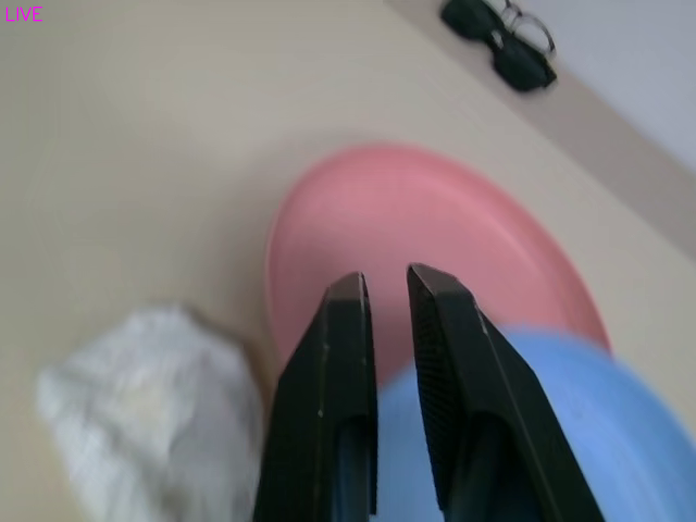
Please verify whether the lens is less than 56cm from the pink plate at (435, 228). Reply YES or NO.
YES
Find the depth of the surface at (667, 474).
~18.2cm
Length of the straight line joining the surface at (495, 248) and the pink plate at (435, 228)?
~4.4cm
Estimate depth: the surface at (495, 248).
~27.4cm
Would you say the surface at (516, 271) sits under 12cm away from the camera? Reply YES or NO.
NO
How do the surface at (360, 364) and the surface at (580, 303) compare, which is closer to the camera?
the surface at (360, 364)
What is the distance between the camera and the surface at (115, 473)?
~12.8cm
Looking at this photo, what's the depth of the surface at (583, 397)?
~18.6cm
